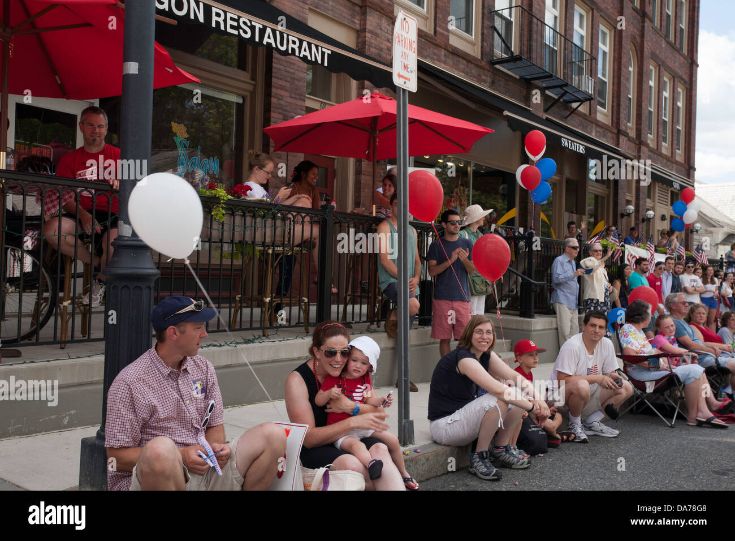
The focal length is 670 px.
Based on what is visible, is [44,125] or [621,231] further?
[621,231]

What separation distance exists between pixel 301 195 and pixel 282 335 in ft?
5.12

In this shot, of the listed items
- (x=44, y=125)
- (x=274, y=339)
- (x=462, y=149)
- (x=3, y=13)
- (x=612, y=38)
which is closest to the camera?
(x=3, y=13)

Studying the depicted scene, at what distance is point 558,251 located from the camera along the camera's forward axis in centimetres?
1170

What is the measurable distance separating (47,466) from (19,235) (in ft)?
6.50

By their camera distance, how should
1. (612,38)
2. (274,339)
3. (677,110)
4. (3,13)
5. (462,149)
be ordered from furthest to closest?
(677,110) > (612,38) > (462,149) > (274,339) > (3,13)

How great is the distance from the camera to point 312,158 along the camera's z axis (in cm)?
1108

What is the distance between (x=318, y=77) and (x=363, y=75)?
288 cm

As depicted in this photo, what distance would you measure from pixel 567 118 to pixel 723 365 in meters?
11.4

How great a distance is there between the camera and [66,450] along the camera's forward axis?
4.46 m

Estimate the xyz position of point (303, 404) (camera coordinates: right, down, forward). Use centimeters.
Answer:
(-39, 82, 412)

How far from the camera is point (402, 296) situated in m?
5.00

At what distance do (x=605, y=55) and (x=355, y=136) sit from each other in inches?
591

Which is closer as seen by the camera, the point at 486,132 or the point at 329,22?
the point at 486,132

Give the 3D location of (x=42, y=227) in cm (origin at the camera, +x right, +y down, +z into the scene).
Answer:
(-240, -31, 496)

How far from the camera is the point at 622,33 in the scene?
2131 centimetres

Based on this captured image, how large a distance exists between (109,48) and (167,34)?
111 inches

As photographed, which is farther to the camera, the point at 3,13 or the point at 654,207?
the point at 654,207

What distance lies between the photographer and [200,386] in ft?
11.4

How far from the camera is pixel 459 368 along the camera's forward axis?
5.41 metres

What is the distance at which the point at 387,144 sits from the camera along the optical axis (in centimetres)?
939

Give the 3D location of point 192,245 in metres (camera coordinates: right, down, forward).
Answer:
(-0.92, -0.13, 3.52)

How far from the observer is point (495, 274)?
716cm
